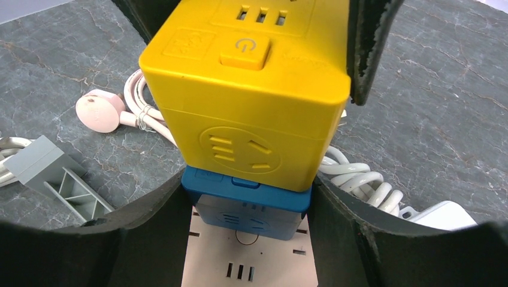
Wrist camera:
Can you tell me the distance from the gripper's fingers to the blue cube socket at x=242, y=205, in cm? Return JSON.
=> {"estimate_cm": 3}
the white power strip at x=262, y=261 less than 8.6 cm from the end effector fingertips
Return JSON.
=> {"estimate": true}
